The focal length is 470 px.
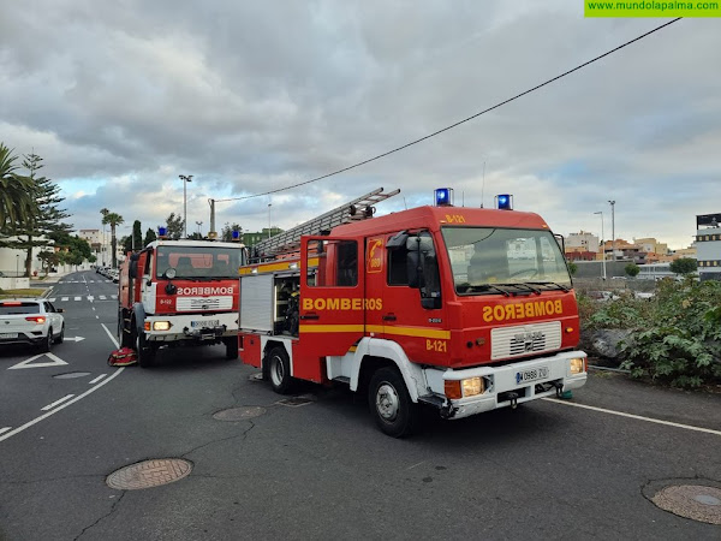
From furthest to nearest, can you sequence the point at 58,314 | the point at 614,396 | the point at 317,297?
the point at 58,314, the point at 614,396, the point at 317,297

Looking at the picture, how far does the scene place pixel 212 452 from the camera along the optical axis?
5.14m

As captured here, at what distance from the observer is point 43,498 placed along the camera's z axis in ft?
13.5

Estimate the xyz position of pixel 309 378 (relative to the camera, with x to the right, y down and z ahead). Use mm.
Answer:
(-734, 1545, 6793)

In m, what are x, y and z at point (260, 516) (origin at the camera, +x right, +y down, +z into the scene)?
(-0.78, 1.92, 3.70)

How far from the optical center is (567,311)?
5.64m

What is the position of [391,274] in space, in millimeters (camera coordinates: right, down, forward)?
(369, 51, 5691)

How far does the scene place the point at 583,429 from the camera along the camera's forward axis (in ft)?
18.4

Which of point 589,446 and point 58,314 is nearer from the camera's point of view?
point 589,446

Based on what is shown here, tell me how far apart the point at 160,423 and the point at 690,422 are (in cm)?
672

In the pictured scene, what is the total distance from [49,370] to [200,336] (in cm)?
356

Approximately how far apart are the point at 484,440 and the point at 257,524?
110 inches

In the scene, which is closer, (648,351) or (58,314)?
(648,351)

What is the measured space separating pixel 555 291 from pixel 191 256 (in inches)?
321

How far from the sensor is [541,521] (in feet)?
11.5

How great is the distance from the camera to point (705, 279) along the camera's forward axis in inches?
372

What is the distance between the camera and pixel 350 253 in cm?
634

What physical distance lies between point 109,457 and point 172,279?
5.78m

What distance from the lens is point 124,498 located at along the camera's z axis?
407 centimetres

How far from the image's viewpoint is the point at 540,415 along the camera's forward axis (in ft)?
20.3

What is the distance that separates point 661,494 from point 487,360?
180 centimetres

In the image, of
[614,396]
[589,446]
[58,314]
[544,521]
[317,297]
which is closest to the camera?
[544,521]

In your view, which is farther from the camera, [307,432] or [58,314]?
[58,314]
